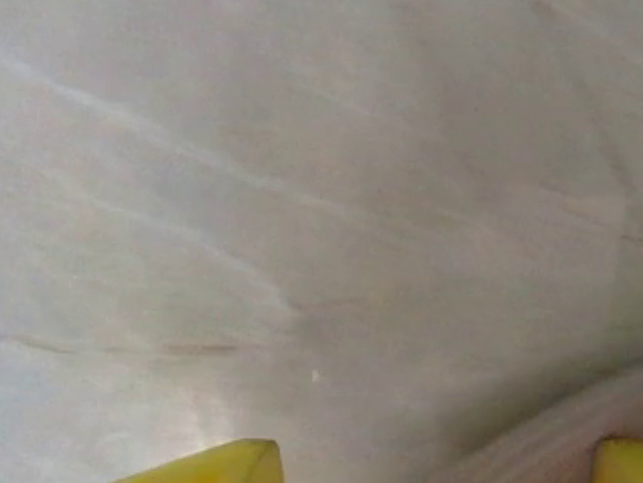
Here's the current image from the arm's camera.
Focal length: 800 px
1. camera to the spot at (76,315) distance pls
10.2 centimetres
2. camera to the spot at (209,384) distance pls
10.4 centimetres
3. camera to the spot at (585,256) distance pls
7.8 centimetres
4. camera to the spot at (424,415) distance pls
9.9 centimetres
5. camera to the spot at (3,289) distance pls
10.3 centimetres
6. camera to the spot at (351,376) distance pls
9.7 centimetres
